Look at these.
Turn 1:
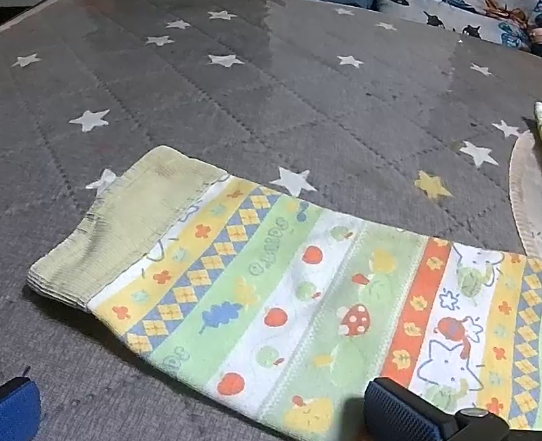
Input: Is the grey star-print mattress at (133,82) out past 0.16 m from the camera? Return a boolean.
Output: true
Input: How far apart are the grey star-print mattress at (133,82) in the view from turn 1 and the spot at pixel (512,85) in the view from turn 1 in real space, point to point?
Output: 0.305 m
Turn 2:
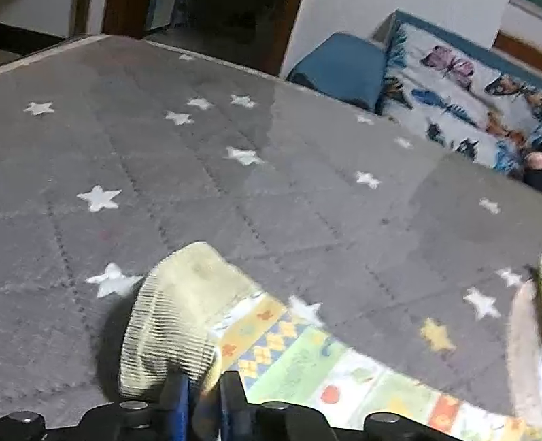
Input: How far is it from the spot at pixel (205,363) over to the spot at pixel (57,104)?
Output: 0.257 m
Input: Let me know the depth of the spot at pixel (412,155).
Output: 0.463 m
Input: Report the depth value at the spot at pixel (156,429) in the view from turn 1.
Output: 0.132 m
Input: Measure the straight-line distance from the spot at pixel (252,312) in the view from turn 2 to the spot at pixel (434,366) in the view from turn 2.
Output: 0.094 m
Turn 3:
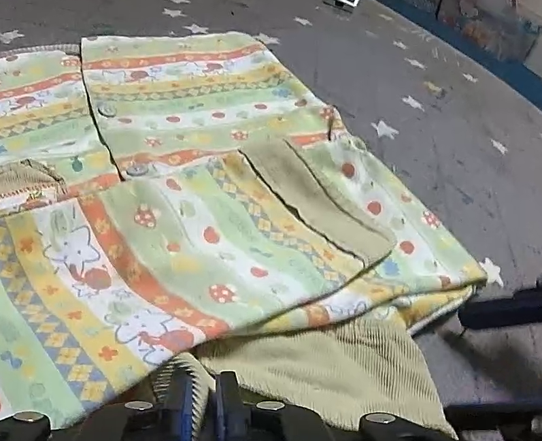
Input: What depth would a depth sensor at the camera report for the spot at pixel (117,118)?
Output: 0.319 m
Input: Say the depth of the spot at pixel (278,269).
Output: 0.234 m
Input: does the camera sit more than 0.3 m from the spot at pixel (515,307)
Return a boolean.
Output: false
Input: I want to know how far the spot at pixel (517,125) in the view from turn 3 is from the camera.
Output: 0.525 m
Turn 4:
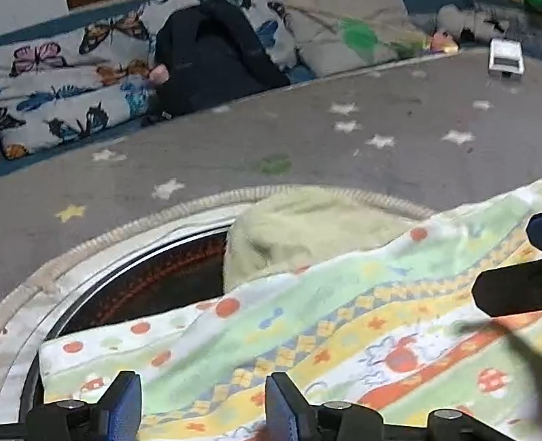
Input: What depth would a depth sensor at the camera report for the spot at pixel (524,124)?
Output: 0.430 m
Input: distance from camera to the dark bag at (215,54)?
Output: 1.444 m
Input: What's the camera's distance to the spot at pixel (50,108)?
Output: 1.462 m
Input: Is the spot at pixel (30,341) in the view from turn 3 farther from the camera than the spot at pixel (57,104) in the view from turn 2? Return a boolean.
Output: false
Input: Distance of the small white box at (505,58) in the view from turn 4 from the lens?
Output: 0.599 m
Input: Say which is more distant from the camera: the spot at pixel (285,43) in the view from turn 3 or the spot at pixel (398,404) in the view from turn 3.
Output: the spot at pixel (285,43) in the view from turn 3
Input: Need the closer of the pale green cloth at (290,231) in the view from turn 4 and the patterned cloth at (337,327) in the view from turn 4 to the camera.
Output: the patterned cloth
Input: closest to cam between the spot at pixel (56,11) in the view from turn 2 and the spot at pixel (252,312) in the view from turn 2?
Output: the spot at pixel (252,312) in the view from turn 2
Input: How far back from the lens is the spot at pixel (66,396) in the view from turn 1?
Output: 0.136 m
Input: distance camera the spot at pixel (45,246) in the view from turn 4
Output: 0.317 m
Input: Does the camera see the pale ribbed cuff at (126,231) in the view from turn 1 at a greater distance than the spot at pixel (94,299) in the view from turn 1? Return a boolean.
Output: true
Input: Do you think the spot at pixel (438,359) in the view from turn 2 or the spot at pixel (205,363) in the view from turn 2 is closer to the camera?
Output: the spot at pixel (205,363) in the view from turn 2
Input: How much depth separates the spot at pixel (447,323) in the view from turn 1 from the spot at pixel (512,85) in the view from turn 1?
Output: 0.216 m
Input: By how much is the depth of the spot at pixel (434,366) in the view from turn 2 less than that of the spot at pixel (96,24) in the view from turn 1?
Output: 0.169 m
